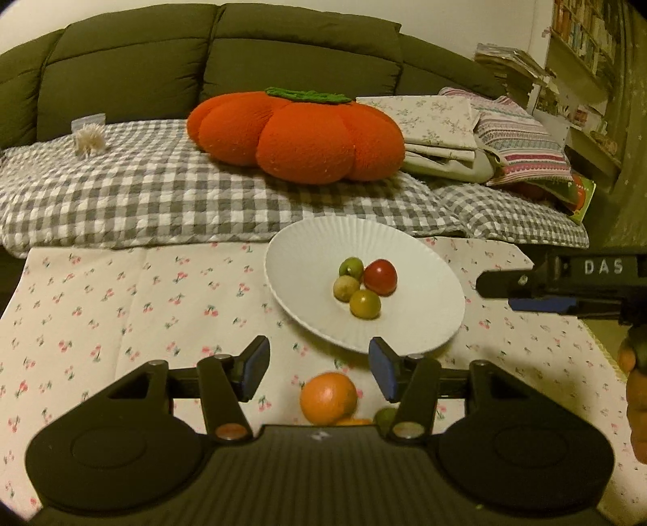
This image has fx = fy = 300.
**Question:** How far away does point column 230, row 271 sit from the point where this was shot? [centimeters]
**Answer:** 31.8 centimeters.

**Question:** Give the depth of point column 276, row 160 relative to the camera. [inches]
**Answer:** 13.6 inches.

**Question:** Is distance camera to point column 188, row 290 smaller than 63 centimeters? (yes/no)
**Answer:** Yes.

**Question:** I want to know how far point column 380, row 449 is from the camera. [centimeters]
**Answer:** 5.4 centimeters.

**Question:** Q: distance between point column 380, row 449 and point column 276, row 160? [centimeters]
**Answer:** 34.3 centimeters.

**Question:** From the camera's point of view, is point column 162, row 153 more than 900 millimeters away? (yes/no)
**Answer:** No.

